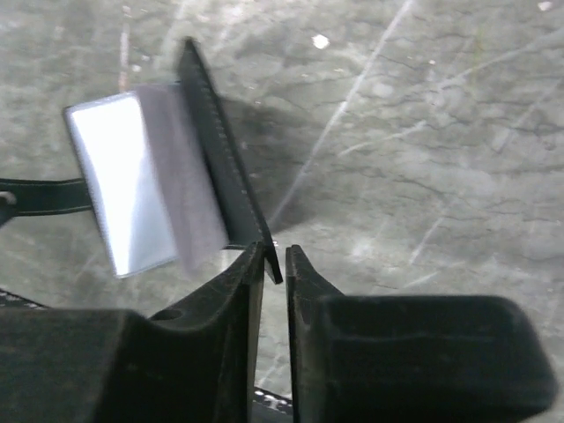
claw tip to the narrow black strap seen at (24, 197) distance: 15.7 cm
